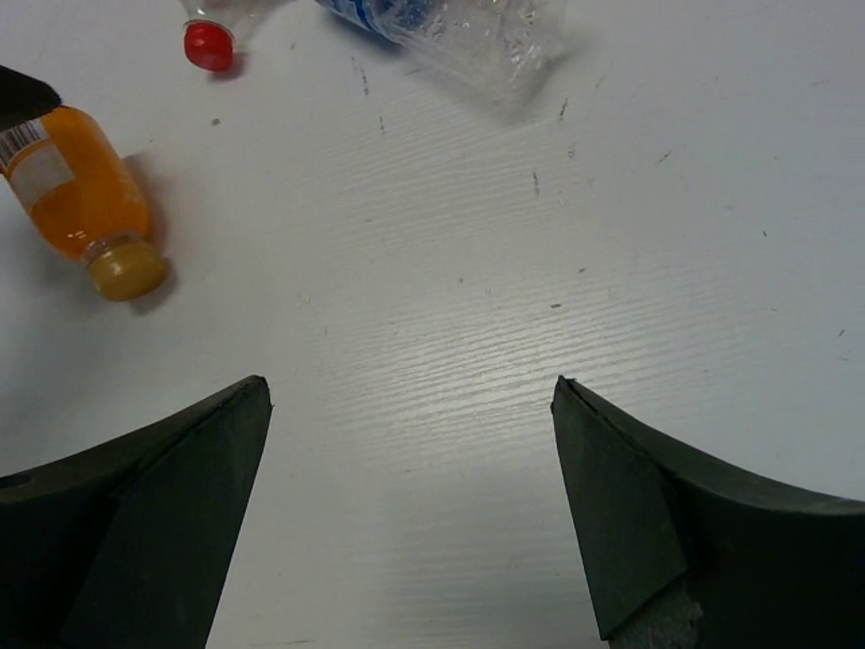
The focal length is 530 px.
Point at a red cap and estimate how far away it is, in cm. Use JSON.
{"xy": [208, 43], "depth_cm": 34.6}
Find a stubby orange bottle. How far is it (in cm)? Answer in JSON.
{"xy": [64, 172], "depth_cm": 30.4}
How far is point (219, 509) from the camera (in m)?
0.116
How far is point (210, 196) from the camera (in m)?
0.348
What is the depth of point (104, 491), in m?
0.076
